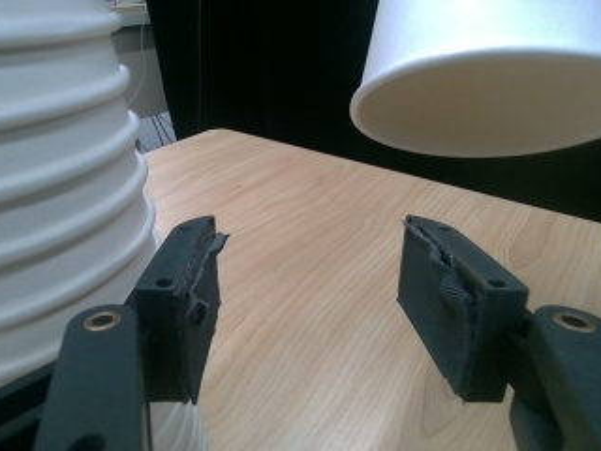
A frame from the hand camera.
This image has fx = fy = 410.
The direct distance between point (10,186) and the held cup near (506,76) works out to 13.7 cm.
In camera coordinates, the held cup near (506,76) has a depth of 13.0 cm.
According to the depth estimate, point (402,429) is 21.2 cm from the camera.
